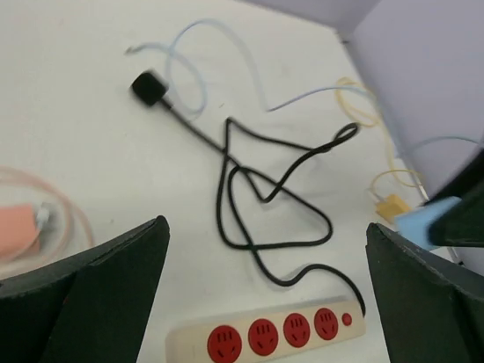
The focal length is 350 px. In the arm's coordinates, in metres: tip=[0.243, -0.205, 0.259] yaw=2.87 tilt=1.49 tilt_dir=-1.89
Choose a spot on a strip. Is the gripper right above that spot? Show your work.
Strip: at (265, 338)
Going straight down, the gripper lands at: (126, 327)
Gap right in the image: about 0.134 m
Gap up in the image: about 0.002 m
Image right, in the arm's axes = (cos(yaw), sin(yaw)) = (cos(2.87), sin(2.87)) = (-0.963, 0.268)
Image up, in the arm's axes = (-sin(yaw), cos(yaw)) = (-0.268, -0.963)
Move = gap right * image right + gap up * image up = 0.134 * (-0.963, 0.268) + 0.002 * (-0.268, -0.963) = (-0.130, 0.034) m
Goal = tip + move = (0.243, -0.205) + (-0.130, 0.034) = (0.113, -0.171) m
Distance to move = sqrt((-0.130)^2 + 0.034^2) = 0.134 m
Lined up (within 0.02 m)? 0.134 >= 0.02, so no
